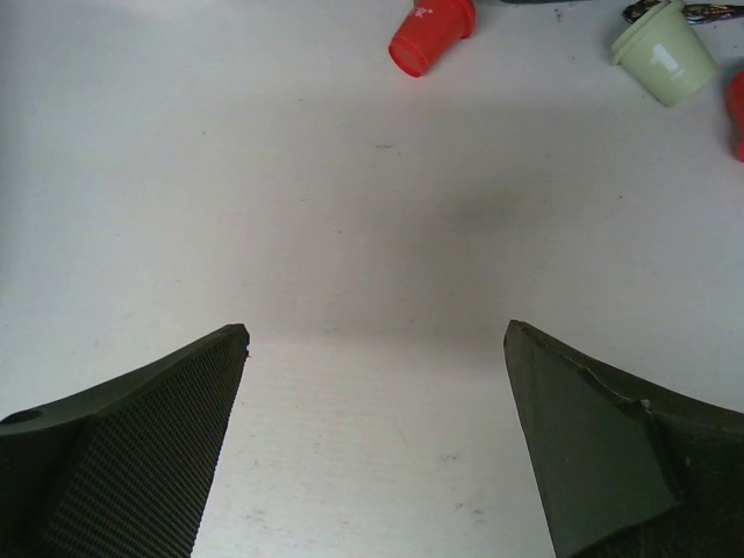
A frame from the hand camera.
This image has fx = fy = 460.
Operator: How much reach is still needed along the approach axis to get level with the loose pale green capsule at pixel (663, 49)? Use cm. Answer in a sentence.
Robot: Looking down the gripper's axis, the fingertips are behind the loose pale green capsule at pixel (663, 49) by 14.1 centimeters.
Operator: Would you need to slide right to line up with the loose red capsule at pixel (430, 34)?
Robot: Yes
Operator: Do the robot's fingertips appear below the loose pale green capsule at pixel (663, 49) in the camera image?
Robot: Yes.
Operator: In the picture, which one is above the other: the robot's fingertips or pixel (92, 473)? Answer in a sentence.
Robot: The robot's fingertips appear above pixel (92, 473) in the picture.
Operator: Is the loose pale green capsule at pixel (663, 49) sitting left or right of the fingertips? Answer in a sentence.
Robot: To bring the tool in line with the loose pale green capsule at pixel (663, 49), nudge it right.
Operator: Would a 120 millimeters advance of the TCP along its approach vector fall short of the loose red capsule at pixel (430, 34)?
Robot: Yes
